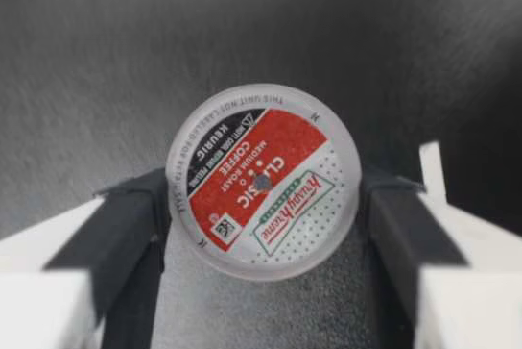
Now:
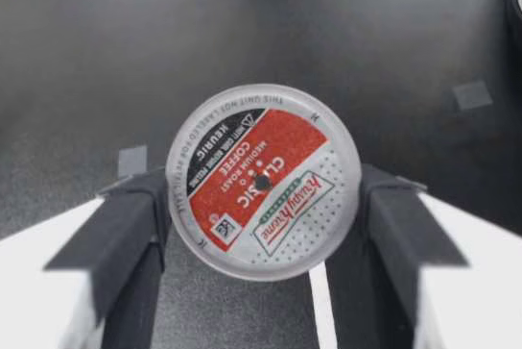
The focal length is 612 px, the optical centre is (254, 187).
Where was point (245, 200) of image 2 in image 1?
moved
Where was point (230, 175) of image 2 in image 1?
moved
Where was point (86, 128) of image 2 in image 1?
[159, 98]
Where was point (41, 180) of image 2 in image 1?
[107, 164]
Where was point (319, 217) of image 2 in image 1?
moved
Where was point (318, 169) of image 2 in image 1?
moved
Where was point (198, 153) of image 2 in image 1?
moved
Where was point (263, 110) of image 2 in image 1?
moved
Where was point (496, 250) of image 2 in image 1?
on the gripper
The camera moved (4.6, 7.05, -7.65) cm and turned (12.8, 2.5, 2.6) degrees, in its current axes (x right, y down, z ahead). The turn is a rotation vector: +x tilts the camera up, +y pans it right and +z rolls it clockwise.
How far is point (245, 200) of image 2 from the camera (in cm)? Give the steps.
Match in image 1: it moved, so can't triangulate
Depth ≈ 12.1 cm
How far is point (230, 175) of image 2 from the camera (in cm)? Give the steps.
Match in image 1: it moved, so can't triangulate
Depth ≈ 12.2 cm
